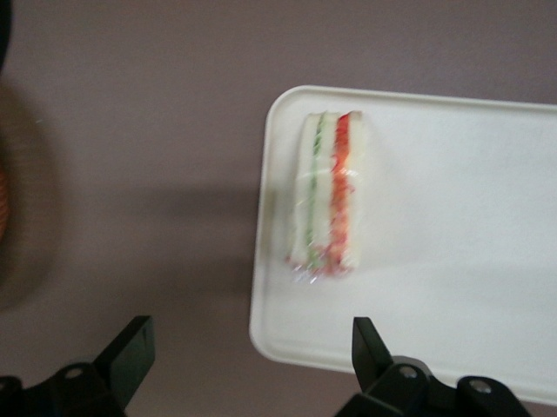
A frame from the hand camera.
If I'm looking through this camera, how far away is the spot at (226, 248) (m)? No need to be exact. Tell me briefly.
It's 0.34 meters away.
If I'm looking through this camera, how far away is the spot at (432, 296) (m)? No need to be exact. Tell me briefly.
It's 0.32 meters away.
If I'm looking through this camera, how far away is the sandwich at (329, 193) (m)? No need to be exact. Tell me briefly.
It's 0.27 meters away.
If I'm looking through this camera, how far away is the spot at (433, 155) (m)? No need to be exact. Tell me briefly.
It's 0.30 meters away.
